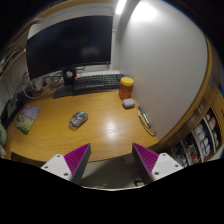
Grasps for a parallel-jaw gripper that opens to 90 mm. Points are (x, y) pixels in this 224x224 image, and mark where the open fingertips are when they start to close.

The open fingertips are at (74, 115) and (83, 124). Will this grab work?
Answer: Yes

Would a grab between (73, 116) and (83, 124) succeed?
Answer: Yes

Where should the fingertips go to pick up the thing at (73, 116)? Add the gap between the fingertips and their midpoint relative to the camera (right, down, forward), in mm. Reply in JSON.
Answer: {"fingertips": [[68, 119], [80, 129]], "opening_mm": 88, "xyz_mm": [-178, 59, 381]}

